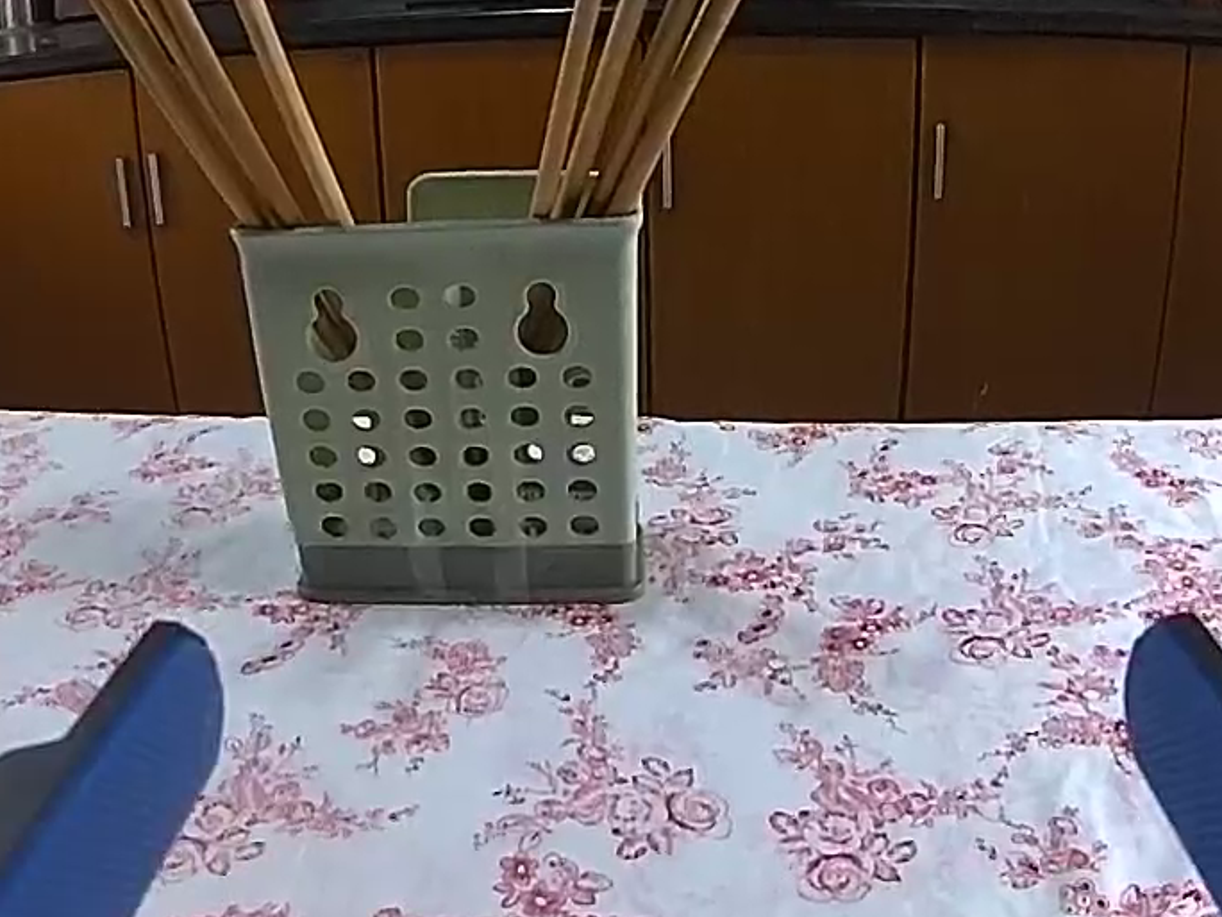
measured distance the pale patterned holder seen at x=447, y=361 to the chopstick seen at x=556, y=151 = 0.08 meters.
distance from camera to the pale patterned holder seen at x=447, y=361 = 0.35 meters.
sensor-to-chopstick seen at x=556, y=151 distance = 0.32 meters.
